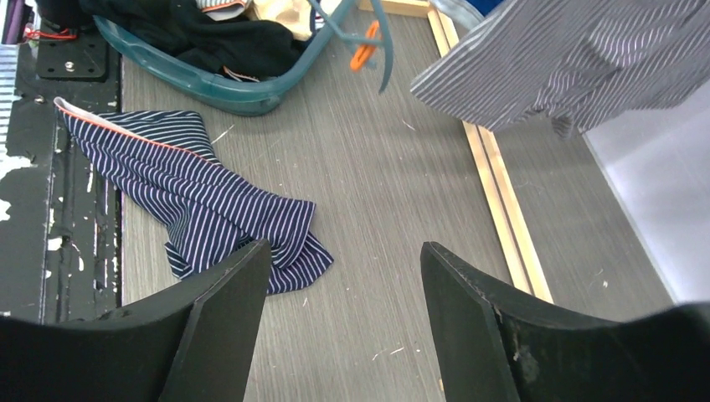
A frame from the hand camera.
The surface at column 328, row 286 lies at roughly 16.1 in from the camera.
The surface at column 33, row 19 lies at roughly 17.7 in from the camera.
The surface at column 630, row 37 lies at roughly 12.3 in from the camera.
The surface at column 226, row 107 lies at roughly 17.7 in from the camera.
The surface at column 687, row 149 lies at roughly 20.3 in from the camera.
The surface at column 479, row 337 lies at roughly 3.3 in from the camera.
